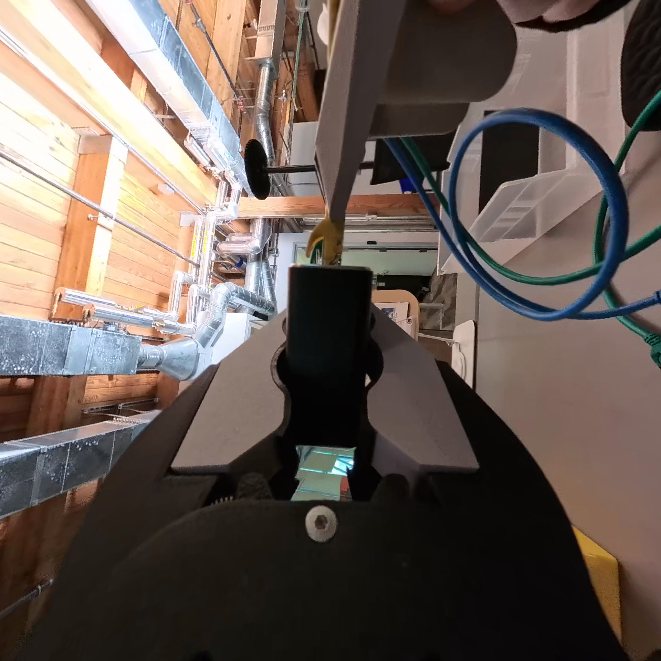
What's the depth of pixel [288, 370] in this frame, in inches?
4
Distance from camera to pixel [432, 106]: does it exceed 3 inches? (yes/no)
Yes.
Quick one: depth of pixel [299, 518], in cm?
5
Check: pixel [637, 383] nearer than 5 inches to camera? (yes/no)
No.
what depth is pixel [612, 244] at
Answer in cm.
9
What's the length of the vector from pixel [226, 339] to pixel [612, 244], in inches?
133
